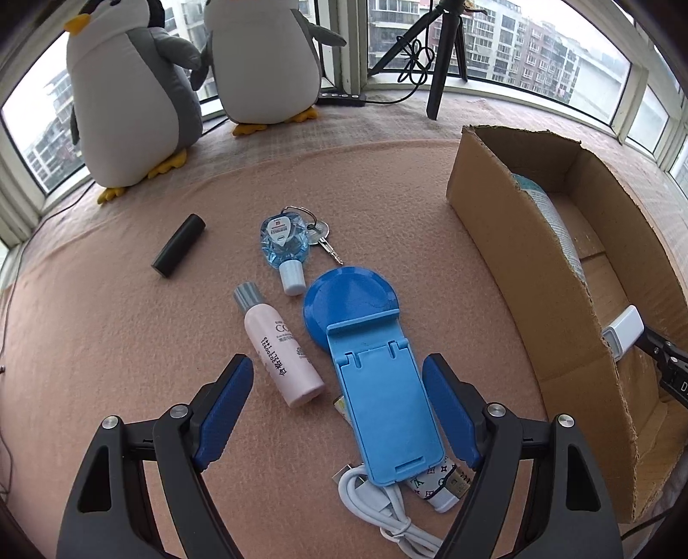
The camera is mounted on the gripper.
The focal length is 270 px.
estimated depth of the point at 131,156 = 8.0 inches
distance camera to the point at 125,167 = 8.3 inches
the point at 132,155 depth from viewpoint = 8.0 inches
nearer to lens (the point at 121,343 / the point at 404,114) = The point at 121,343
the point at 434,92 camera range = 9.4 inches
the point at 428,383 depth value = 4.0 inches
